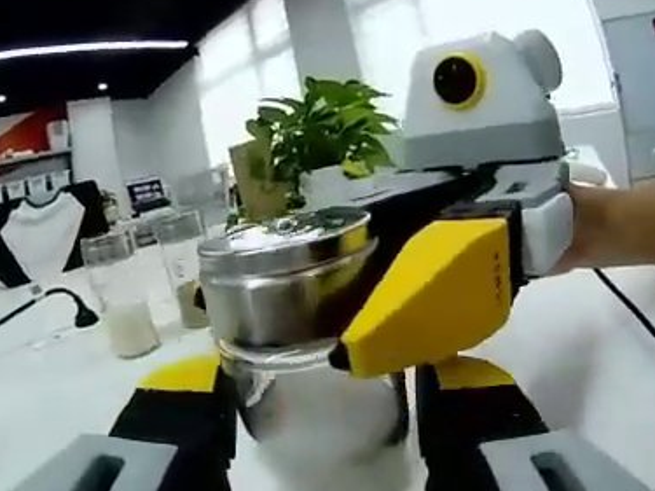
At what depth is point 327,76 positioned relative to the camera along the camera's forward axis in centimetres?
276.0

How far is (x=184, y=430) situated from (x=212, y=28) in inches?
177.57

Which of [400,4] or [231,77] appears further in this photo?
[231,77]

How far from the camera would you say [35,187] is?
357.2cm

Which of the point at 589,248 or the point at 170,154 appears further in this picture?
the point at 170,154

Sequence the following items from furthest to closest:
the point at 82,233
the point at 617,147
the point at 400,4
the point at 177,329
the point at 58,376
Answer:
1. the point at 400,4
2. the point at 617,147
3. the point at 82,233
4. the point at 177,329
5. the point at 58,376

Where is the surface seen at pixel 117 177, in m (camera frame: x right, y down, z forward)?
(-2.940, -0.867, 4.485)

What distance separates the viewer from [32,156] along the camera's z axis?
351.5cm

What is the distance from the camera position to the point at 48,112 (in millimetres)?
3784

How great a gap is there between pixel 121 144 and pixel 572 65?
17.815 ft

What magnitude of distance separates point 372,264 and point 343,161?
2.750ft

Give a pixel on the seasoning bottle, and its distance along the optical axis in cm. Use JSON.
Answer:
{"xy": [292, 320], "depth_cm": 7.2}

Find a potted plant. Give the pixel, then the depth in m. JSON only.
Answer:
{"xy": [315, 133], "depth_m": 0.833}

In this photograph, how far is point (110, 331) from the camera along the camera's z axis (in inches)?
12.23

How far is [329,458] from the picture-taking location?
0.077 m

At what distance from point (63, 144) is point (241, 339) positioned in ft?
17.367

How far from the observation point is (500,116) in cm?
14.0

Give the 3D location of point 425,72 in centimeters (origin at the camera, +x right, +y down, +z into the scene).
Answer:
(4.8, -8.2, 15.8)

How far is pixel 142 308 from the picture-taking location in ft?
1.074
